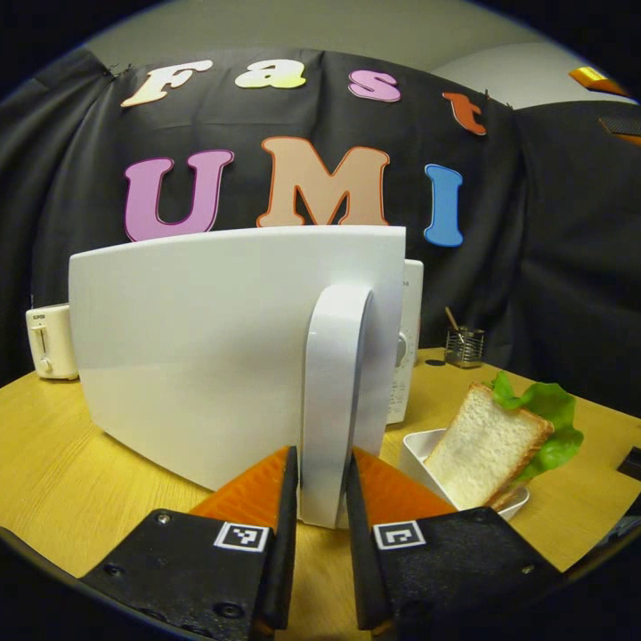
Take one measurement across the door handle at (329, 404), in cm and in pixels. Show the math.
Real size ≈ 2.0 cm
Edges: (303, 401), (355, 407)
Size in the image = √((355 − 303)² + (407 − 401)²) = 52 px
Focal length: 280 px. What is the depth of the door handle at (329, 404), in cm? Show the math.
Distance from the camera = focal length × real size / size in the image = 280 × 2.0 / 52 = 10.8 cm
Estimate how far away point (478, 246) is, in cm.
70.0
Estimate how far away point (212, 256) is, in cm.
13.6
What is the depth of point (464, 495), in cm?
16.6
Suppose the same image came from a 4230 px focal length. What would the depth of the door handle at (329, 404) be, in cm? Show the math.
Distance from the camera = focal length × real size / size in the image = 4230 × 2.0 / 52 = 162.7 cm
